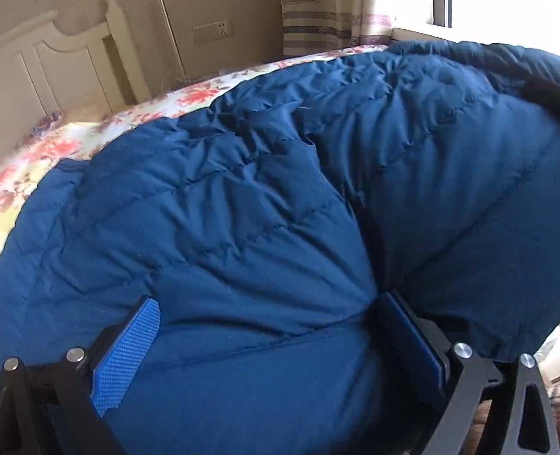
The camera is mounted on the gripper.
In terms of distance from the camera, by what margin does the spot at pixel column 269, row 23 exceed the spot at pixel column 420, row 200? Reply in plain English. -> Roughly 34.7 inches.
What's the camera depth reading for the spot at pixel column 246, row 222? Reply in plain English. -> Looks like 5.0 inches.
Say the depth of the spot at pixel column 108, row 121. Reply in plain English. -> About 17.4 inches from the camera.
